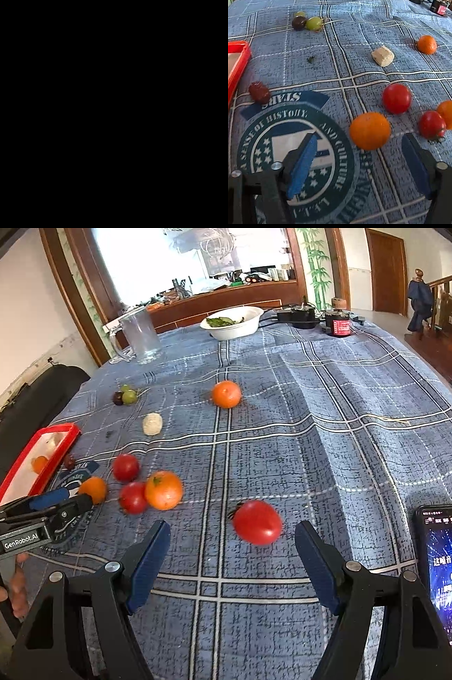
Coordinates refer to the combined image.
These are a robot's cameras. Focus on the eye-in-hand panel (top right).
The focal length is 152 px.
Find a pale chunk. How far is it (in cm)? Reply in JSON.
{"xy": [382, 55], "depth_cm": 19.8}
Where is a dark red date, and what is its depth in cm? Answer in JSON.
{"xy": [259, 92], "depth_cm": 13.9}
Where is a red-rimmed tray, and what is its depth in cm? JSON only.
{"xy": [243, 50], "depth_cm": 15.4}
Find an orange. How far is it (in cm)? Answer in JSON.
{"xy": [450, 114], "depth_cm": 14.5}
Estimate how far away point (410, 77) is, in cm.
20.5
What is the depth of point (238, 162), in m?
0.10
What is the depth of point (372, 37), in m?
0.25
